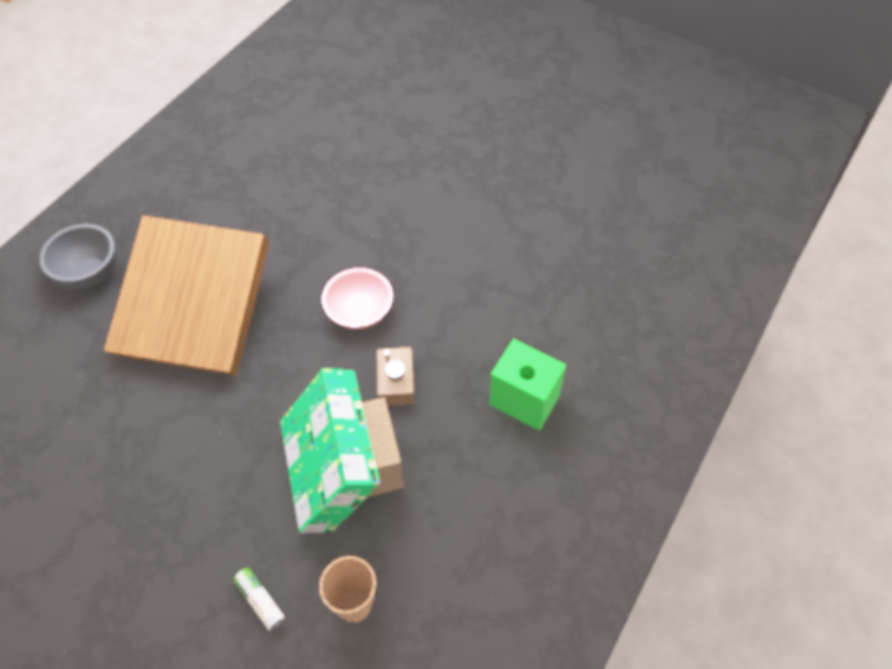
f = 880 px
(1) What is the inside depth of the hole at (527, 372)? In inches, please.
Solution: 0.9 inches
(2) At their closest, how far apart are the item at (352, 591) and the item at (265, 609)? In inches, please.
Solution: 2.0 inches
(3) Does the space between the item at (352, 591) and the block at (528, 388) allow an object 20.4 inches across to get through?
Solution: no
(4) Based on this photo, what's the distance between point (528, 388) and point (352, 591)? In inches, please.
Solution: 10.9 inches
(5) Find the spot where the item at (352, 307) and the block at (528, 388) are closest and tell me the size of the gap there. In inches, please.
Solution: 6.4 inches
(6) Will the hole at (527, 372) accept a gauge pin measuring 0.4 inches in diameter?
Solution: yes
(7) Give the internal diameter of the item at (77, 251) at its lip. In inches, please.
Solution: 3.1 inches
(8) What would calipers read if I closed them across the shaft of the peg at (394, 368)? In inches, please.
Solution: 0.8 inches
